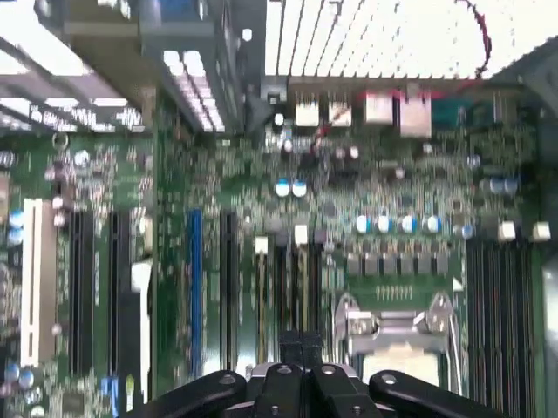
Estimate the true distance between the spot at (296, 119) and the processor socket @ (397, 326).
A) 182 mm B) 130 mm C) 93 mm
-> B
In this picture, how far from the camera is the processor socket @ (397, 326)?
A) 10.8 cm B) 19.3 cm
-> B
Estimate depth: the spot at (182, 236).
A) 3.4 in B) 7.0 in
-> B
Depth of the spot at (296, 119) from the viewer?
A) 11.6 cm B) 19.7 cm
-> B
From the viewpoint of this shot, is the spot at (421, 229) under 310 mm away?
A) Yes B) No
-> A
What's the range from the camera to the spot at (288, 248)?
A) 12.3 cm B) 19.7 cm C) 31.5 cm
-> B
